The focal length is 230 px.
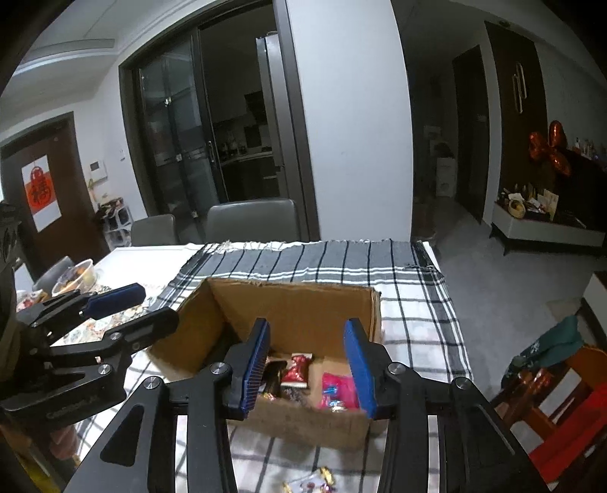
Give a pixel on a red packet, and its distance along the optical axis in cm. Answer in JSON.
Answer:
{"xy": [300, 370], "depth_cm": 30.3}

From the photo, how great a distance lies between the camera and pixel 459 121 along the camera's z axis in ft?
7.271

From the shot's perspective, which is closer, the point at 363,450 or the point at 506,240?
the point at 363,450

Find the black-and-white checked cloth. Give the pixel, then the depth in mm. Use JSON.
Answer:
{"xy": [410, 288], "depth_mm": 452}

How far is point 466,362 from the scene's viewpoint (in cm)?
27.6

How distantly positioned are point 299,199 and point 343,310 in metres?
1.322

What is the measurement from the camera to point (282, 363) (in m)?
0.321

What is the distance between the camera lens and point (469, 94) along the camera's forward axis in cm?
172.1

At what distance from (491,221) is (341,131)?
1.878 metres

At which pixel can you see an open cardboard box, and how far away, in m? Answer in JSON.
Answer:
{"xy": [296, 303], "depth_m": 0.286}

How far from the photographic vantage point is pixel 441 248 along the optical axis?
72.18 inches

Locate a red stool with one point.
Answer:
[569,429]

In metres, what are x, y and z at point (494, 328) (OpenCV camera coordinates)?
(1.146, 0.412, 1.046)

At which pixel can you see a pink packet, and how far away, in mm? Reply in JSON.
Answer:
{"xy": [340, 391], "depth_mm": 274}

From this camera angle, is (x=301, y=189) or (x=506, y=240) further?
(x=506, y=240)

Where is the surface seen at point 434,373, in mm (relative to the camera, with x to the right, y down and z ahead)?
(189, 167, 281)

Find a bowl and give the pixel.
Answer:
(76, 275)

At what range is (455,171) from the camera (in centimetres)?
265.6

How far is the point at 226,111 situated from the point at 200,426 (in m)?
4.085

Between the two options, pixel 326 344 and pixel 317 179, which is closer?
pixel 326 344

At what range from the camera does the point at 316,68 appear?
3.120 ft

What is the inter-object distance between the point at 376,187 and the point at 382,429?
1.260m

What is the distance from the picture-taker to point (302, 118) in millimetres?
1138
